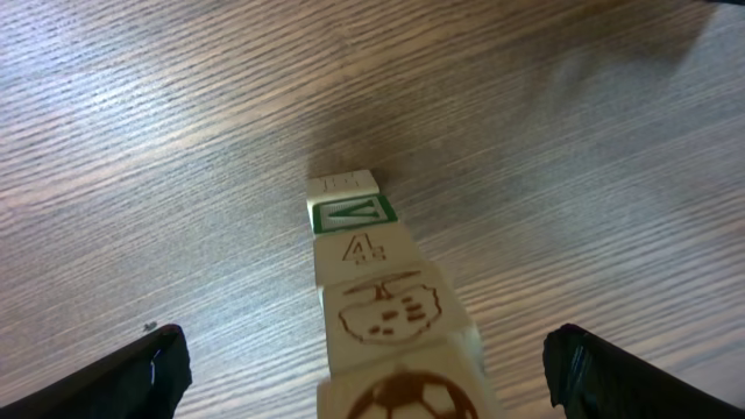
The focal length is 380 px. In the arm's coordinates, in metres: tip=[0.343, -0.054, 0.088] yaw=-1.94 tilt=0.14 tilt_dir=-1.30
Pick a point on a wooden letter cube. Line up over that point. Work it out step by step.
Wooden letter cube: at (391, 310)
Going straight down, the gripper lands at: (348, 204)
Gap right in the picture ~ 0.004 m
Gap up in the picture ~ 0.014 m (measured in the arm's xy plane; from this camera angle, the point appears below the landing spot)
Picture right, in the arm's axes = (cos(yaw), sin(yaw)) = (cos(-1.94), sin(-1.94)) = (-0.361, -0.933)
Picture up, in the arm's axes = (-sin(yaw), cos(yaw)) = (0.933, -0.361)
Move = gap right * picture right + gap up * picture up = 0.004 * (-0.361, -0.933) + 0.014 * (0.933, -0.361) = (0.012, -0.009) m
New position = tip + move = (0.343, -0.054) + (0.012, -0.009) = (0.355, -0.063) m
Length of the move = sqrt(0.012**2 + (-0.009)**2) = 0.015 m
Lined up to begin with (within 0.02 m)? 0.015 < 0.02, so yes
